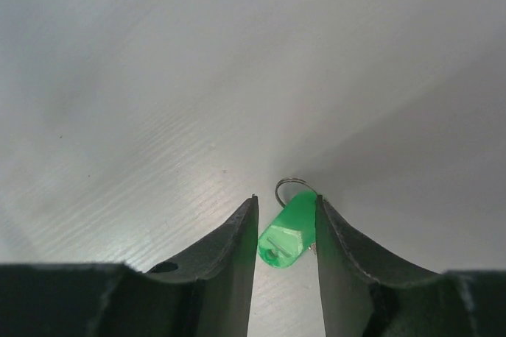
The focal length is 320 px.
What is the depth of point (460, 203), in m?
0.147
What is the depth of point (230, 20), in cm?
15.8
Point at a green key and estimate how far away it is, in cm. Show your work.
Position in the image: (287, 238)
Edge pixels: (277, 216), (311, 244)
Size in pixels = sqrt((311 - 277)**2 + (244 - 216)**2) = 44 px
True size ~ 2.2 cm
Depth = focal length * true size / size in pixels = 320 * 2.2 / 44 = 16.0 cm
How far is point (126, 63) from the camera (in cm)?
17.4
